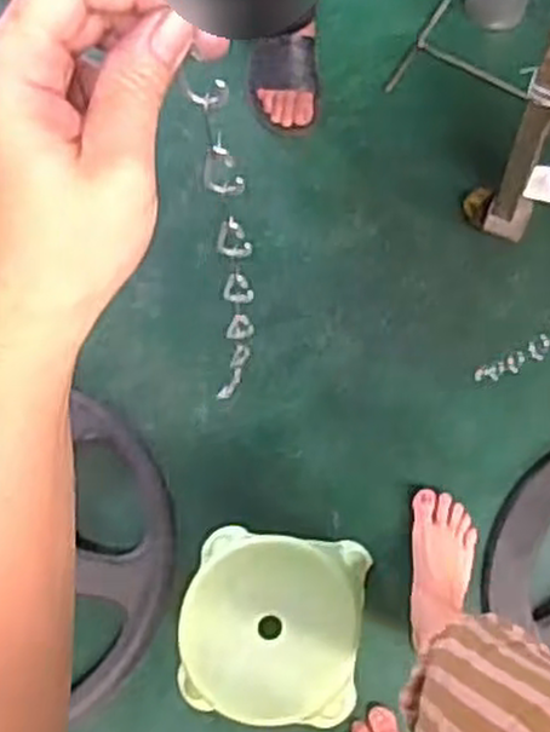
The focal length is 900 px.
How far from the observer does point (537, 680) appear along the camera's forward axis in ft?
2.159

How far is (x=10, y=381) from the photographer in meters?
0.283

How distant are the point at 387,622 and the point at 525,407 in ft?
1.174

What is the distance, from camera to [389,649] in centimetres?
118.5

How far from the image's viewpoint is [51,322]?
28.2 cm

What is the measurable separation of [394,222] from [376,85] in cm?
22.8

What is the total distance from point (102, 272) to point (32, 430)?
0.181ft

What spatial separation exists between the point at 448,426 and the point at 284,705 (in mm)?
427

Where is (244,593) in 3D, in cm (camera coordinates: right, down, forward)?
(-3.5, 27.4, 110.1)

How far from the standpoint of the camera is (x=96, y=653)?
3.923 feet

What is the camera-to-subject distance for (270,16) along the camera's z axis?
4.257 feet

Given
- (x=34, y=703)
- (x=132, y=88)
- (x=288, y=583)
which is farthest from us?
(x=288, y=583)

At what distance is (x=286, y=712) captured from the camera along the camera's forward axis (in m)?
1.082

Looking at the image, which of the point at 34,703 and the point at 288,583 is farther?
the point at 288,583

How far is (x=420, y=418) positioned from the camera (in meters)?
1.254

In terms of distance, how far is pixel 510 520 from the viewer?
1.222 m

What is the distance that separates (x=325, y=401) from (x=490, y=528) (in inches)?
11.43

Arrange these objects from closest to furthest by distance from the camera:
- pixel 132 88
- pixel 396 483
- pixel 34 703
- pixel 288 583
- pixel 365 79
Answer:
1. pixel 132 88
2. pixel 34 703
3. pixel 288 583
4. pixel 396 483
5. pixel 365 79

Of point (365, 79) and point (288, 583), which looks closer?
point (288, 583)

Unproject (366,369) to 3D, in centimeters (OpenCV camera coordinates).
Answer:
(13.2, 0.5, 127.8)

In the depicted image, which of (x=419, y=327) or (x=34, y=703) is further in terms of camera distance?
(x=419, y=327)

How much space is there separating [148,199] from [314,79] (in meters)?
1.157

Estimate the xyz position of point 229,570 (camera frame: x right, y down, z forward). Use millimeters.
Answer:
(-53, 247, 1107)
